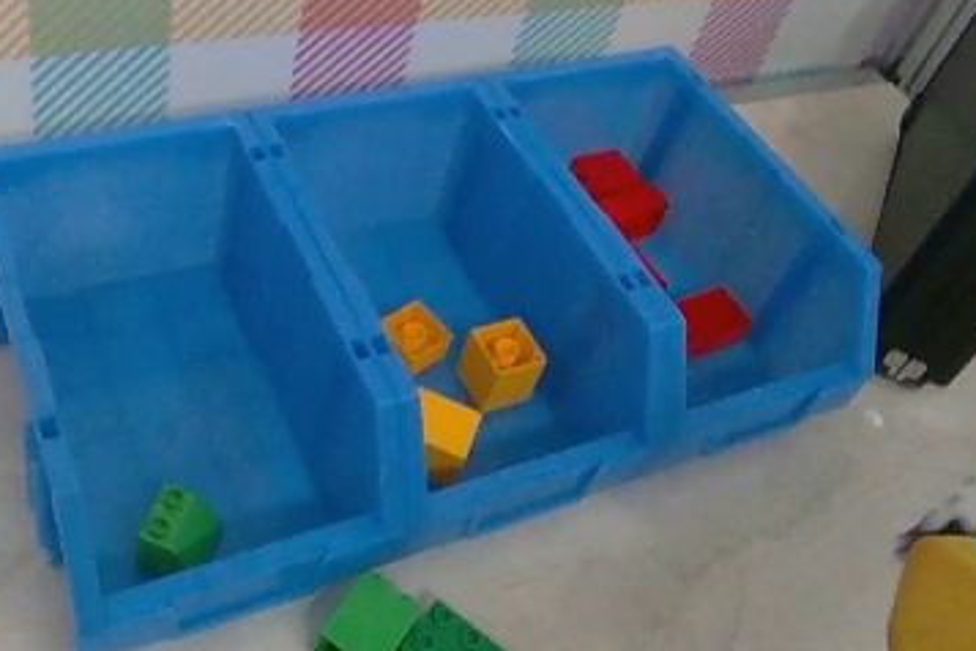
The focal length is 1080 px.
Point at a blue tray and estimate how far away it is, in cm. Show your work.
Location: (190, 280)
Edges: (378, 93), (489, 525)
Size in the image = √((489 − 378)² + (525 − 93)²) = 446 px
Actual size ≈ 24.5 cm
Distance = focal length × actual size ÷ size in the image = 1080 × 24.5 ÷ 446 = 59.3 cm
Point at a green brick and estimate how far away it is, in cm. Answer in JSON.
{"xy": [367, 630], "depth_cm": 48.3}
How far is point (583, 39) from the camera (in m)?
0.827
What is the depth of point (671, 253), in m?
0.733
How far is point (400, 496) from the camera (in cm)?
48.9
